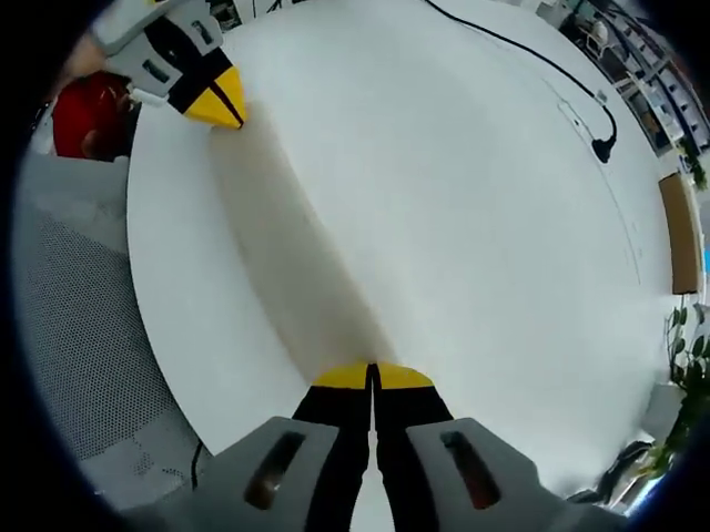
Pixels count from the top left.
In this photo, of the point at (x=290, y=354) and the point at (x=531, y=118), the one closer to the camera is the point at (x=290, y=354).
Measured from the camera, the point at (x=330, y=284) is 157mm away.
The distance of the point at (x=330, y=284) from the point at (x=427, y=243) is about 74mm.
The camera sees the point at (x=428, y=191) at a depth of 167mm.
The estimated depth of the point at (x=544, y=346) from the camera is 151mm.
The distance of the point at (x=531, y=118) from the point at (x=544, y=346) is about 245mm.
